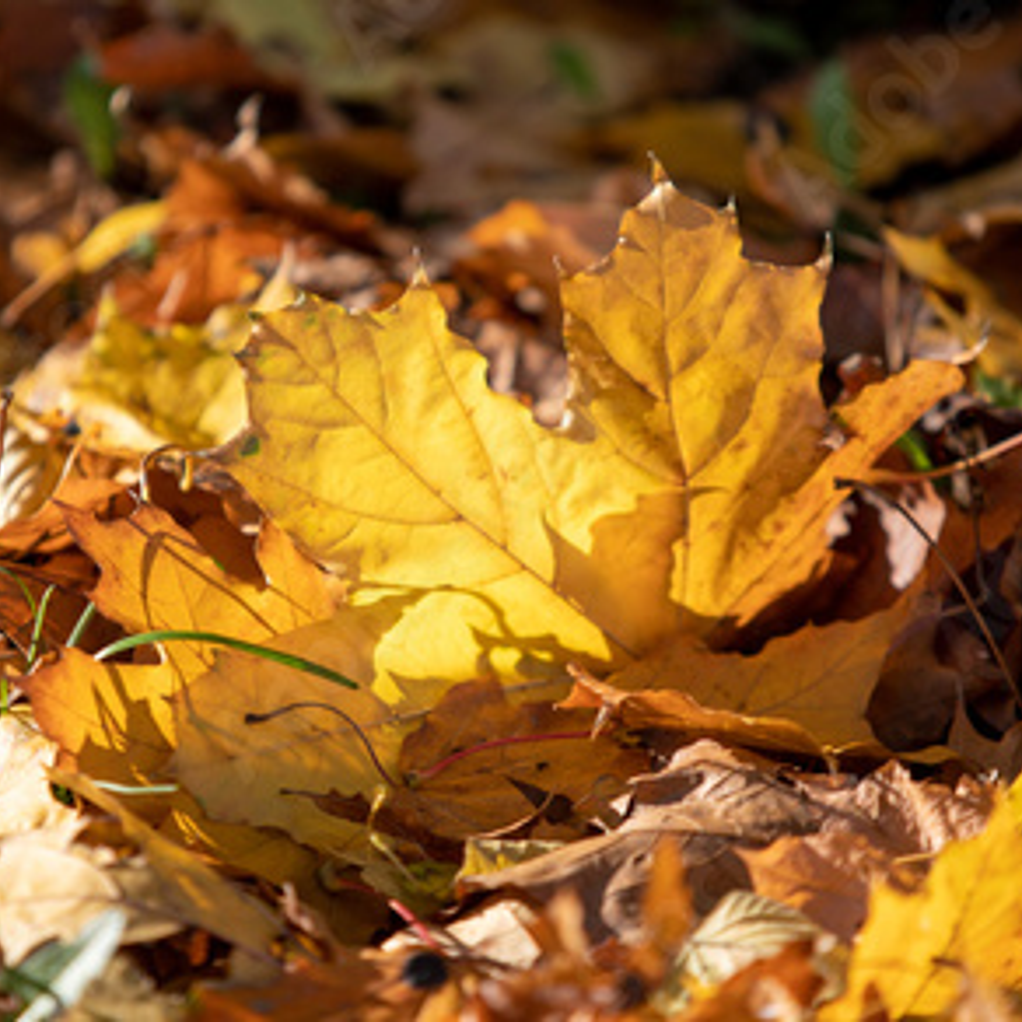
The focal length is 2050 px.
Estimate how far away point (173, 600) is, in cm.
36.7
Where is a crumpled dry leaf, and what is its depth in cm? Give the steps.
Pixel: (743, 834)
Endpoints: (463, 883), (981, 813)
Apparent span = √((981 - 463)² + (883 - 813)²) = 523 px
Actual span ≈ 8.8 cm
Depth = focal length · actual span / apparent span = 2050 · 8.8 / 523 = 34.5 cm
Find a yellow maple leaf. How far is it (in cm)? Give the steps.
Pixel: (586, 495)
Endpoints: (264, 502), (957, 383)
Apparent span = √((957 - 264)² + (502 - 383)²) = 703 px
Actual span ≈ 12.5 cm
Depth = focal length · actual span / apparent span = 2050 · 12.5 / 703 = 36.5 cm
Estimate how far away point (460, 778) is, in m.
0.37
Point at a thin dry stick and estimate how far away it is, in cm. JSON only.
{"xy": [957, 586], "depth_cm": 39.9}
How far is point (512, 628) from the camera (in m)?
0.38
